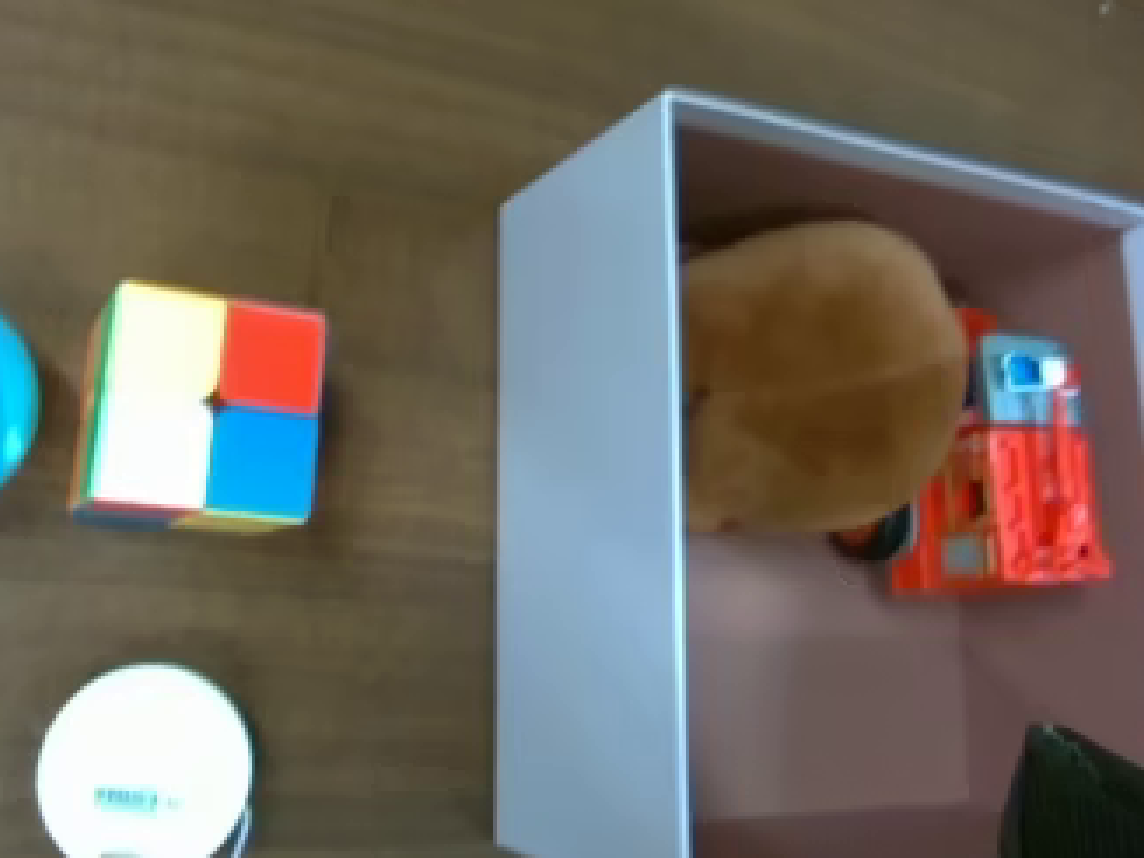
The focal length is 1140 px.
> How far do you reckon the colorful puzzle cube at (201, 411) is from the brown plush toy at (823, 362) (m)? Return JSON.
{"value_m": 0.160}
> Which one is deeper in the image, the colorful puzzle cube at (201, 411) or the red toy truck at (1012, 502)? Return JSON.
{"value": "red toy truck"}
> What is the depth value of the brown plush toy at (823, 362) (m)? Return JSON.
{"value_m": 0.300}
